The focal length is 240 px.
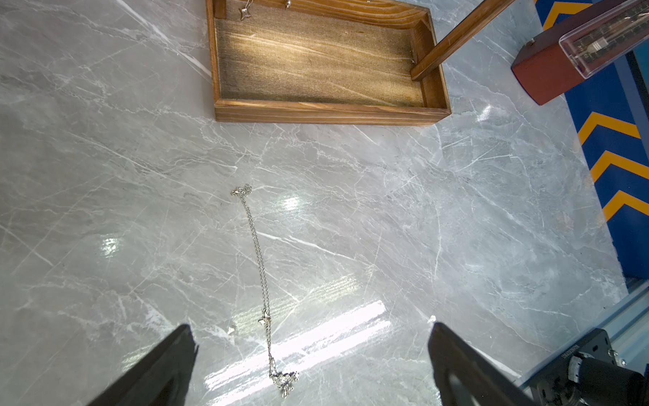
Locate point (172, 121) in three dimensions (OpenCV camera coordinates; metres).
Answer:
(-0.155, -0.078, 0.238)

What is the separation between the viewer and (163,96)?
23.8 cm

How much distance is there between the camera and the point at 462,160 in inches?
15.07

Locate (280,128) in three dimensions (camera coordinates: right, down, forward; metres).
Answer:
(-0.052, -0.082, 0.281)

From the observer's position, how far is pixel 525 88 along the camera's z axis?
0.46 metres

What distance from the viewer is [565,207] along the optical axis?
463mm

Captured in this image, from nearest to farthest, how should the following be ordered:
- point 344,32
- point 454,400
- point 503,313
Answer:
point 454,400 → point 344,32 → point 503,313

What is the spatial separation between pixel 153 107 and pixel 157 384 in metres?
0.25

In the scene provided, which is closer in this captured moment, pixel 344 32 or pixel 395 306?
pixel 395 306

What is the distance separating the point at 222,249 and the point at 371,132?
229 millimetres

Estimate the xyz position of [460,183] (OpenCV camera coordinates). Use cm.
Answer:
(20.2, -2.8, 37.4)

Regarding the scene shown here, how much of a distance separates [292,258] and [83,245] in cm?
18.4

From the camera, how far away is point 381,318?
294mm

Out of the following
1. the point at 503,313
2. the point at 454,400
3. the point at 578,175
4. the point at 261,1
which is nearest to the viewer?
the point at 454,400

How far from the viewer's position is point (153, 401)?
0.228 ft

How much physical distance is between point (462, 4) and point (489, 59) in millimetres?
102

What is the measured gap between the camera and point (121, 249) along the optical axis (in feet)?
0.68

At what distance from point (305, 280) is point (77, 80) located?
0.28m

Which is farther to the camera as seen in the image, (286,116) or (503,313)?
(503,313)

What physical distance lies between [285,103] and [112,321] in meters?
0.24

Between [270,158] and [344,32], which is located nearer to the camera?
[270,158]

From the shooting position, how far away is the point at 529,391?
36.6cm

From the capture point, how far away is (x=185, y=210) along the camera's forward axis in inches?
9.12
